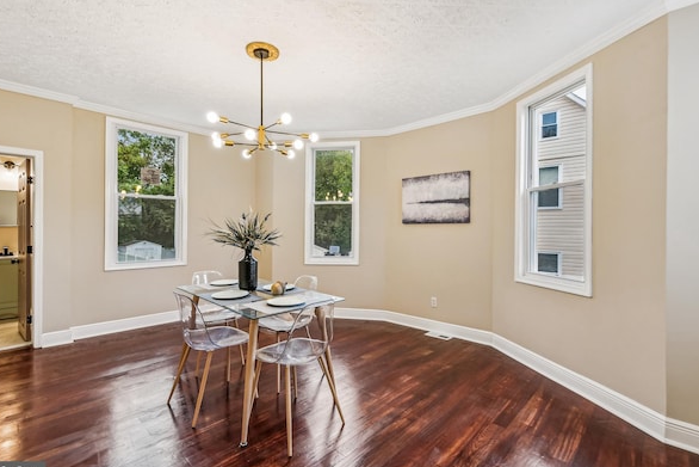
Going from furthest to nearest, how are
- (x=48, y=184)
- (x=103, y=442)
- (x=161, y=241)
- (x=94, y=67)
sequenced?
(x=161, y=241), (x=48, y=184), (x=94, y=67), (x=103, y=442)

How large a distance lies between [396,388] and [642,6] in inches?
126

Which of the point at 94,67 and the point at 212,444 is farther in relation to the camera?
the point at 94,67

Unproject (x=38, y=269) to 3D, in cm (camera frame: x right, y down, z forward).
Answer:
(-332, 38, 354)

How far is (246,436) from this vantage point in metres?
2.04

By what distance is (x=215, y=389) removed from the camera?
8.91 ft

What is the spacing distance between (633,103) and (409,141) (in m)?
2.52

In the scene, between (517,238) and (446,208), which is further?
(446,208)

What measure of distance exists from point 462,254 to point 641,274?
74.3 inches

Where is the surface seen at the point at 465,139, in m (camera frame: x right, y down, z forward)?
(1.40, -1.13, 4.07)

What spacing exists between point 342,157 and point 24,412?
4188mm

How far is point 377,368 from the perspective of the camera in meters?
3.22

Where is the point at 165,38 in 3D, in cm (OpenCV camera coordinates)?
(-140, -148, 254)

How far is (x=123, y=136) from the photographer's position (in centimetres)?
423

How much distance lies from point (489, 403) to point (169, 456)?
2222 millimetres

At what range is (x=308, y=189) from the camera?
196 inches

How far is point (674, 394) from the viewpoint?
216 centimetres

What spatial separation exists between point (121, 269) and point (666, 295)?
17.3 ft

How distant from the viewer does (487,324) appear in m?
3.91

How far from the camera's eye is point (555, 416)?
244 cm

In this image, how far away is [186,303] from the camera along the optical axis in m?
2.47

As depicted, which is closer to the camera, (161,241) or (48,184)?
(48,184)

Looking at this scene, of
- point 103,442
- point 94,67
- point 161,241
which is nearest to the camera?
point 103,442
